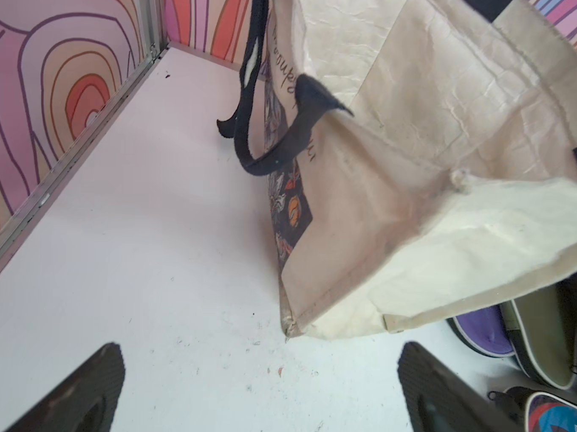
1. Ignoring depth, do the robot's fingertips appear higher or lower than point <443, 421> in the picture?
In the picture, the robot's fingertips appear higher than point <443, 421>.
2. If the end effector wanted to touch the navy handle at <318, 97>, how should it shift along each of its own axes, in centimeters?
Shift 3.3 cm to the right, 6.4 cm up and 10.2 cm forward.
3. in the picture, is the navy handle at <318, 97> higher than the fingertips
Yes.
